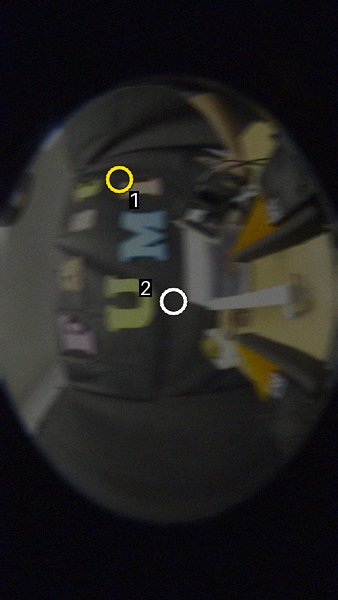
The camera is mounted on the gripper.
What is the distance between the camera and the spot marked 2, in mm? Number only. 884
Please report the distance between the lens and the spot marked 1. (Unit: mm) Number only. 794
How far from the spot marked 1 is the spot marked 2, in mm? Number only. 1043
